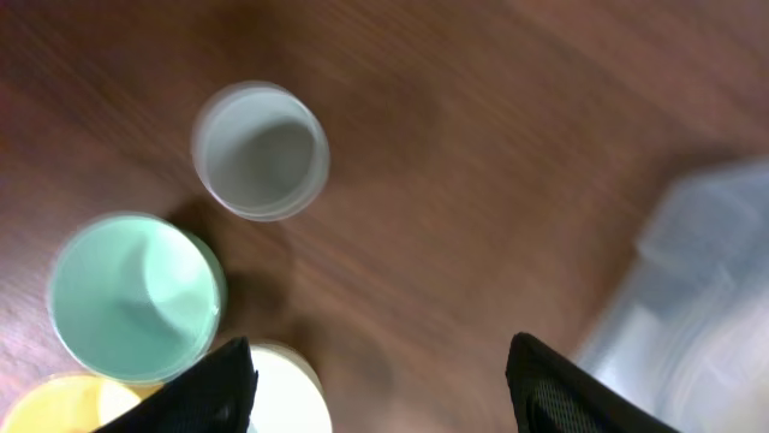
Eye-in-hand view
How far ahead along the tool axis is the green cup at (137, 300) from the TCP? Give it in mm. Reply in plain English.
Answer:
Moving straight along its axis, the tool tip reaches the level of the green cup at (137, 300) after 186 mm.
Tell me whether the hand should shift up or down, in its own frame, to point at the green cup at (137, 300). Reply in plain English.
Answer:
In the tool frame, pointing straight at the green cup at (137, 300) requires the gripper to move down.
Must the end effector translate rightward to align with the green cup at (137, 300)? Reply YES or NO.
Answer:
NO
